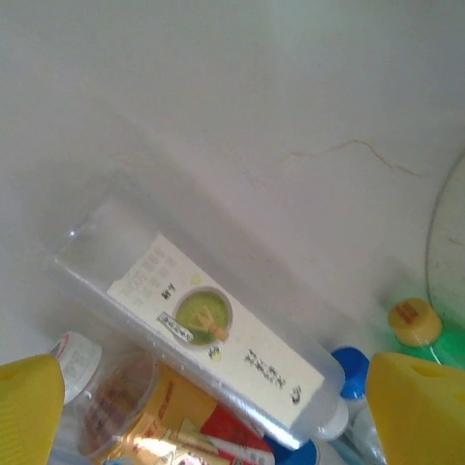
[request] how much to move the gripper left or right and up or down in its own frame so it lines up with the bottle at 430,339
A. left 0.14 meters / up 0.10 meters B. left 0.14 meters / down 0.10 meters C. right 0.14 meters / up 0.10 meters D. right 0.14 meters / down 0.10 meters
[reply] D. right 0.14 meters / down 0.10 meters
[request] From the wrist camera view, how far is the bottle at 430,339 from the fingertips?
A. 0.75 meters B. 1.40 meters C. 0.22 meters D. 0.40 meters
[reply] C. 0.22 meters
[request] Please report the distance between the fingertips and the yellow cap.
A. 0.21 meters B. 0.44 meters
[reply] A. 0.21 meters
